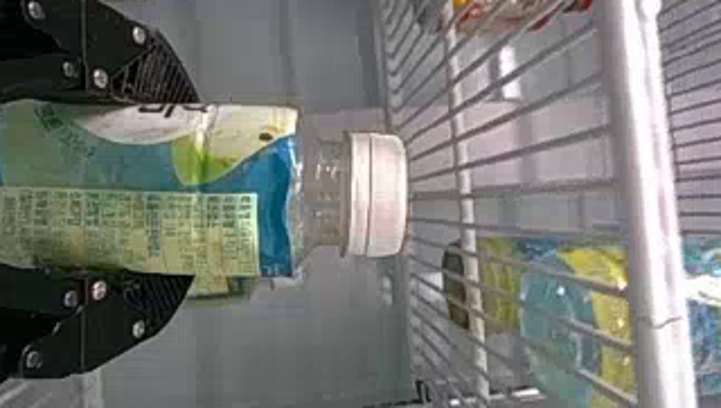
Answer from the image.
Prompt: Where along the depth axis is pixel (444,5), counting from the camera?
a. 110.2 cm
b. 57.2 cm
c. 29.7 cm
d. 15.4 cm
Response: c.

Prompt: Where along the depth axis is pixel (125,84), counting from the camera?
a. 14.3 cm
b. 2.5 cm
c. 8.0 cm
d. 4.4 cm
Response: a.

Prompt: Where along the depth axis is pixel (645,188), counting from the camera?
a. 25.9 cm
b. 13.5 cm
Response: b.

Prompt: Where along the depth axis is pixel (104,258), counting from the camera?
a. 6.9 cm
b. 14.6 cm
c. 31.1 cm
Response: b.

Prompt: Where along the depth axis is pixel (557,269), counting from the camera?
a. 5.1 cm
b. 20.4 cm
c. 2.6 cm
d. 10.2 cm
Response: b.

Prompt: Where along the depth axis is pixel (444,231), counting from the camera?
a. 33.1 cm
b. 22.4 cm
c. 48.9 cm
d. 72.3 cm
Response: c.

